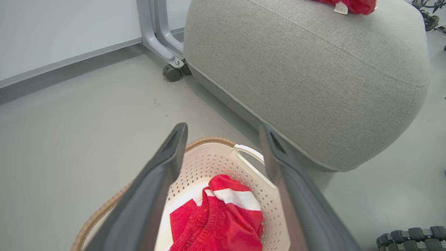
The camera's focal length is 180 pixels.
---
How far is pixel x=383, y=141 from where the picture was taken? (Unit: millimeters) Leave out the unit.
320
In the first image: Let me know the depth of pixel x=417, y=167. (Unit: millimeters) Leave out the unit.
619
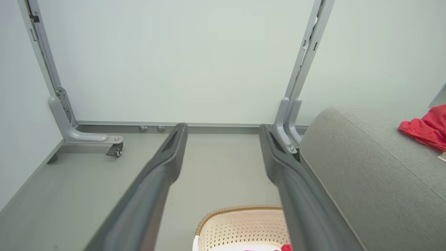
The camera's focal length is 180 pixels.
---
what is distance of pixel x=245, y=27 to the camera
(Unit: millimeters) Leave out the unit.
671
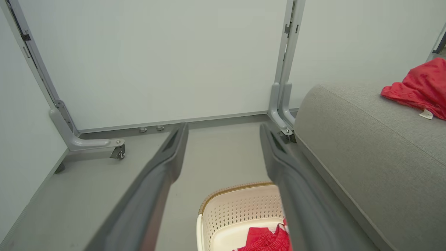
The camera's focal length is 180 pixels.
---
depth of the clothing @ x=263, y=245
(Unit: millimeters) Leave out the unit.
484
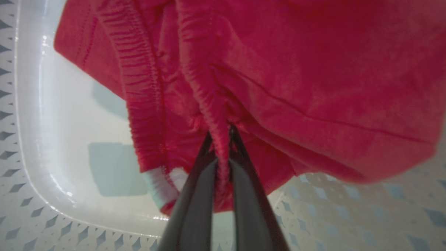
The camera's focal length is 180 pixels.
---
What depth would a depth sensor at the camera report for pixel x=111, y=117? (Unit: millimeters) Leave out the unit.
124
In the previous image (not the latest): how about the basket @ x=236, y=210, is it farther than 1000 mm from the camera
No
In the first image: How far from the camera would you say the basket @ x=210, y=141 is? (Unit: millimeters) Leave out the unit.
346
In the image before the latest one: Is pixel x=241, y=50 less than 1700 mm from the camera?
Yes
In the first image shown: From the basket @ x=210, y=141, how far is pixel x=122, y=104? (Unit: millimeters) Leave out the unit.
357
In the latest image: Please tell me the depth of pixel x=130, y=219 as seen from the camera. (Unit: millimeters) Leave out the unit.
141
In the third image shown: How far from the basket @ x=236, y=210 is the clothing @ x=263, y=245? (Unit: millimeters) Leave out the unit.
111
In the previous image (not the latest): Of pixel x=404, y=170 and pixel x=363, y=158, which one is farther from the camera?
pixel x=363, y=158
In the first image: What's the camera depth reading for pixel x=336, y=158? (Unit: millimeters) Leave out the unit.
376
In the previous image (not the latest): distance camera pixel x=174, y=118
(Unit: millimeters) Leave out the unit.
879
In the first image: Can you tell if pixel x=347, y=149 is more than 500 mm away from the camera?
No
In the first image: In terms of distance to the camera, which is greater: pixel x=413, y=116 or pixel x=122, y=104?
pixel x=122, y=104
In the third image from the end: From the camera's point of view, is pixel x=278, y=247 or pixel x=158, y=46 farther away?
pixel x=158, y=46
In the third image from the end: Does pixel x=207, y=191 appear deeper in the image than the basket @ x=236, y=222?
Yes
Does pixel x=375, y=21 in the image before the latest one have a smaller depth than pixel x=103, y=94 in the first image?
No
